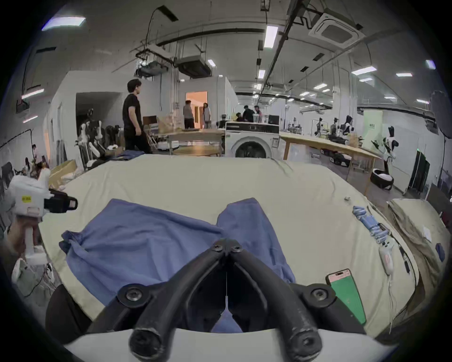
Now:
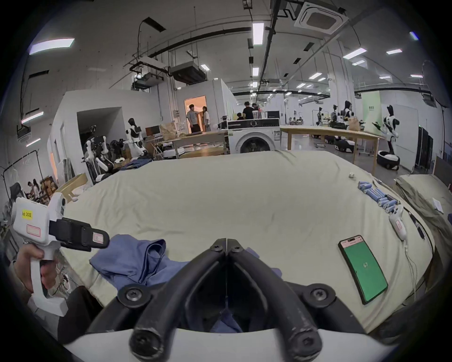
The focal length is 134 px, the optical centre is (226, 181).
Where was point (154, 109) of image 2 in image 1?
[154, 99]
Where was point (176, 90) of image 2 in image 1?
[179, 82]
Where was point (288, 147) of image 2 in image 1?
[285, 155]
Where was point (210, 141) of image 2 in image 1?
[206, 139]
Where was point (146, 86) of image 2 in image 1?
[149, 74]
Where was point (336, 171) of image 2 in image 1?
[332, 190]
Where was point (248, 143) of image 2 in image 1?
[244, 146]
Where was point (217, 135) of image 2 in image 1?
[215, 135]
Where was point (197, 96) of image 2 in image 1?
[199, 91]
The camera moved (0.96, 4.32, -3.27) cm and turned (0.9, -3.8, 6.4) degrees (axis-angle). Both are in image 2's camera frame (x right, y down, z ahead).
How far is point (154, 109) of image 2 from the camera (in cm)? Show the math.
Match in image 1: (154, 99)
Lens distortion: too large to triangulate
Depth by eye ≈ 512.6 cm
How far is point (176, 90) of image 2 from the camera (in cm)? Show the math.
Match in image 1: (179, 82)
Lens distortion: too large to triangulate
Depth by eye ≈ 542.1 cm
